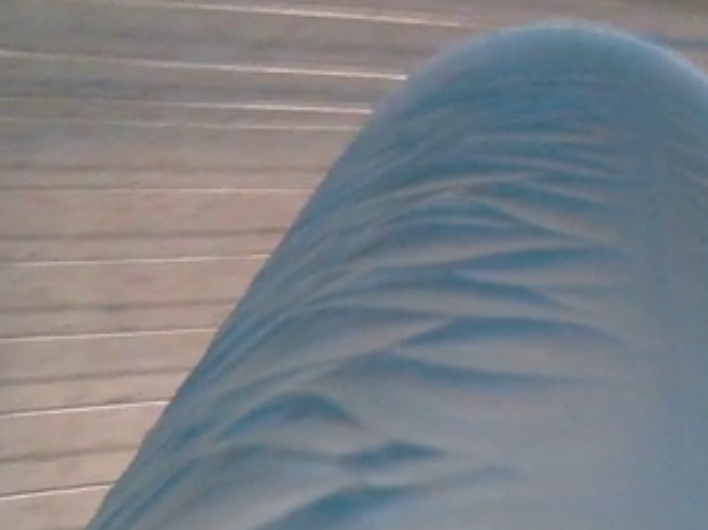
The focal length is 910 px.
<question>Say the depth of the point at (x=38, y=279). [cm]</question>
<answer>Roughly 39.4 centimetres.</answer>
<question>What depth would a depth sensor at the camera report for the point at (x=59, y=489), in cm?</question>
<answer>Roughly 36.5 centimetres.</answer>
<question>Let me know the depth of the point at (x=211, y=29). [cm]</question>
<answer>Roughly 45.6 centimetres.</answer>
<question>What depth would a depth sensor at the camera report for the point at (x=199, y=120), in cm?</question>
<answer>Roughly 43.7 centimetres.</answer>
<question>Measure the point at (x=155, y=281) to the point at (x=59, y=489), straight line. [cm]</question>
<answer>Roughly 9.5 centimetres.</answer>
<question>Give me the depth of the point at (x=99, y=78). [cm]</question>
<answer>Roughly 43.3 centimetres.</answer>
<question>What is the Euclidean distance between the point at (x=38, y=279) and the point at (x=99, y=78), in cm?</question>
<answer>Roughly 9.8 centimetres.</answer>
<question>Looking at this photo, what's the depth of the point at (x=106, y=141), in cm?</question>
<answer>Roughly 42.2 centimetres.</answer>
